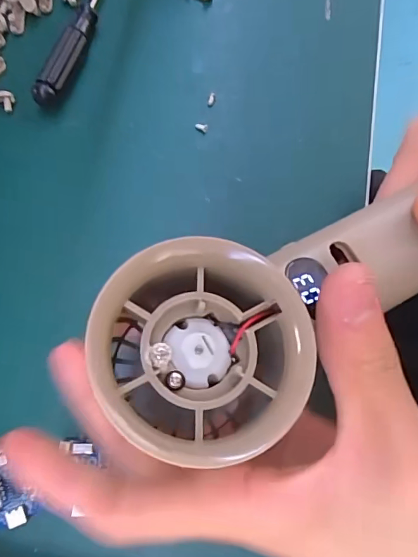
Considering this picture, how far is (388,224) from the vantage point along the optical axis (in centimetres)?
14.9

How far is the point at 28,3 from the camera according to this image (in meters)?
0.24

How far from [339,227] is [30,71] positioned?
0.627 ft

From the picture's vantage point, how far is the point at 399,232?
14.7 cm

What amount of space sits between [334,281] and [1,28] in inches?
9.13

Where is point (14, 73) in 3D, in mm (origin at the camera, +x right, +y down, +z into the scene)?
(-105, -111, 237)

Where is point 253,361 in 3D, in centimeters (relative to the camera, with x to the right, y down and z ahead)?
(1.2, 2.2, 11.8)

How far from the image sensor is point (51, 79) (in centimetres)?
22.0

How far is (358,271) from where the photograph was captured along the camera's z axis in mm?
120

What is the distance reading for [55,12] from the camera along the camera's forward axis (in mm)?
247

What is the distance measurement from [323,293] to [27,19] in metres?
0.23

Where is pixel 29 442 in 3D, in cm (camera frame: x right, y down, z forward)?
(-6.0, 5.5, 14.2)

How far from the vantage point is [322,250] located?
0.458ft

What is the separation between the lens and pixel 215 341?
12.1cm

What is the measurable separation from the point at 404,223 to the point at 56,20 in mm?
219

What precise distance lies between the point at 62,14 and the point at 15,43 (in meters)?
0.03

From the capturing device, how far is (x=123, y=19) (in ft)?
0.82
